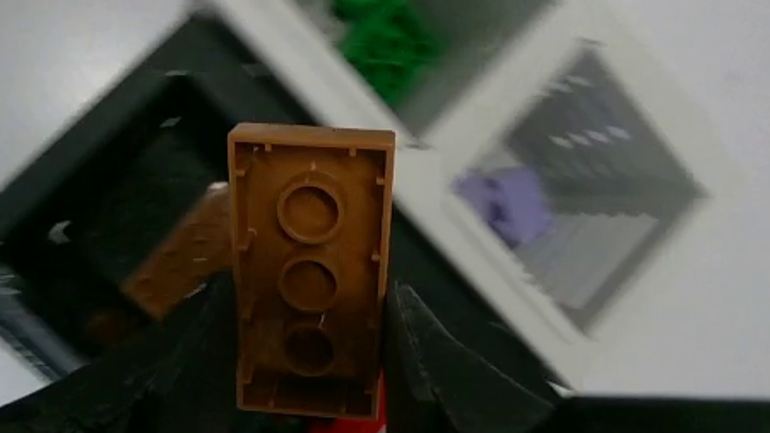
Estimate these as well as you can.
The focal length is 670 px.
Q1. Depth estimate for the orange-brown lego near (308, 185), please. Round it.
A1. 0.13 meters

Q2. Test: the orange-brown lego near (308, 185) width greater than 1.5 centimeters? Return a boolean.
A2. true

